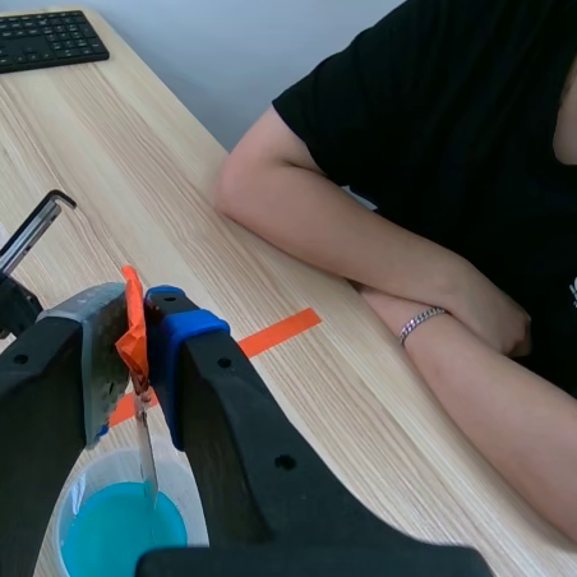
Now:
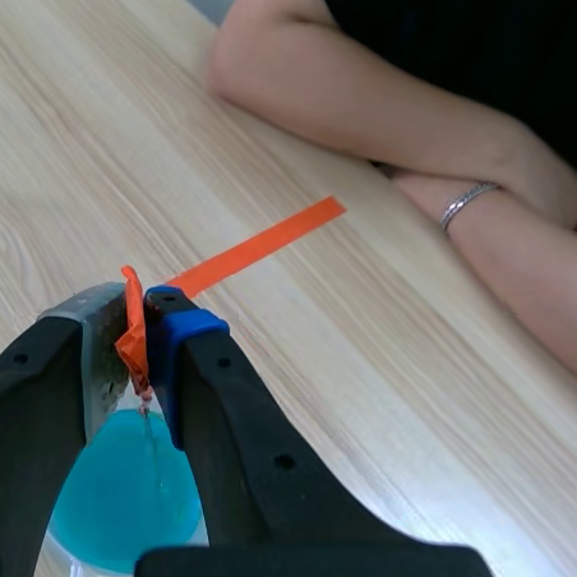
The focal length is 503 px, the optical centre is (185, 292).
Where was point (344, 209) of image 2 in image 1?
[319, 320]
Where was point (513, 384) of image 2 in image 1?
[449, 481]
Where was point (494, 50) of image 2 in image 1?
[445, 202]
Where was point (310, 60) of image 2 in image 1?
[297, 198]
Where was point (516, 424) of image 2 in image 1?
[448, 516]
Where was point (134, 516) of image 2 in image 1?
[127, 569]
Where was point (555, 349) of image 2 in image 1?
[487, 453]
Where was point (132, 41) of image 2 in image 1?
[154, 160]
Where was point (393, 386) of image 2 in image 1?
[347, 476]
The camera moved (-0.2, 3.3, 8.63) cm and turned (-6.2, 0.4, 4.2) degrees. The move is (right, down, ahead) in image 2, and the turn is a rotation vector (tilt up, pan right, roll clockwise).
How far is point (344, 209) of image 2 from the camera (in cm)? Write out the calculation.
Match in image 1: (319, 320)
Lens distortion: small
Without the rotation = (319, 320) rotated by (6.2, -0.4, -4.2) degrees = (315, 256)
Shift in y = 256 - 209 = 47 px
Pixels from centre = 256 - 292 = -36 px
Depth = (focal length * move down - pixels from centre * move ahead) / shift = (503 * 3.3 - (-36) * 8.63) / 47 = (1659.9 - (-310.68)) / 47 = 1970.58 / 47 = 41.9 cm
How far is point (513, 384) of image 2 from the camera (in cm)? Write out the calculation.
Match in image 1: (449, 481)
Lens distortion: too large to triangulate
Depth by eye ~ 35.2 cm
